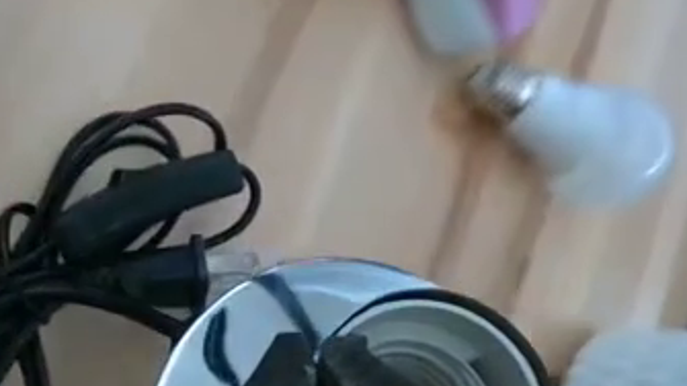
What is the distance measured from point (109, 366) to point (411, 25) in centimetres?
19.7

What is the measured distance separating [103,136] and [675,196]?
1.106 ft

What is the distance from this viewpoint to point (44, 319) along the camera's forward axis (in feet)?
0.654

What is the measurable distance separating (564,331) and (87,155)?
25.9 centimetres

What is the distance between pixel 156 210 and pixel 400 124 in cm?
13.9

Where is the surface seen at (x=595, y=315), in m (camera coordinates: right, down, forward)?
(0.133, 0.066, 0.375)

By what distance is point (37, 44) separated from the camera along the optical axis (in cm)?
22.2

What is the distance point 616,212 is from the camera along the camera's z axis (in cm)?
39.0

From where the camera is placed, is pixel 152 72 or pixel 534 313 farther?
pixel 534 313

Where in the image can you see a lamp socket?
(466, 372)

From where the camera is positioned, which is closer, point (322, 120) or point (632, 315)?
point (322, 120)

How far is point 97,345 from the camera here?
8.84 inches

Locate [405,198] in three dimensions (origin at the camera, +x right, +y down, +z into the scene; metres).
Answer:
(0.026, 0.003, 0.308)

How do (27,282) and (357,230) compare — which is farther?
(357,230)

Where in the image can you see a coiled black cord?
[39,306]

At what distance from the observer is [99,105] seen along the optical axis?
0.232 meters

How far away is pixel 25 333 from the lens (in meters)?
0.196

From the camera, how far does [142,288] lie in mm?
200

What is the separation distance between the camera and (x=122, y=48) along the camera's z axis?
23.9 centimetres
